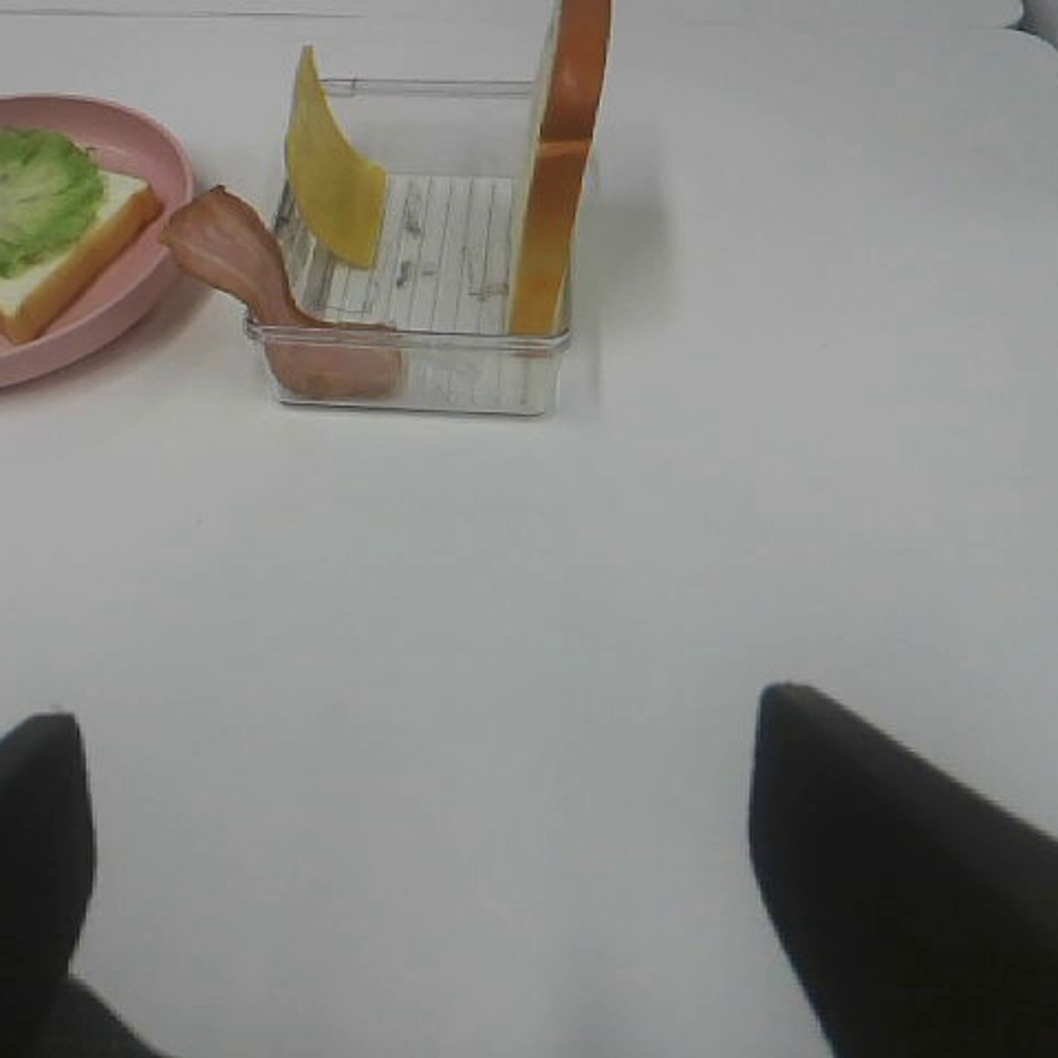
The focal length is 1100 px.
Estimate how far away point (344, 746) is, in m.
0.375
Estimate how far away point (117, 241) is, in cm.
53.4
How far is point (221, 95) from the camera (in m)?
0.638
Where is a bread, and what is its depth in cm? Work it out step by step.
Position in the image: (576, 45)
Edge pixels: (531, 160), (583, 170)
Size in pixels = sqrt((583 - 531)^2 + (170 - 160)^2) = 53 px
Actual size: about 2.0 cm
Distance from the camera = focal length * actual size / size in pixels = 1100 * 2.0 / 53 = 41.5 cm
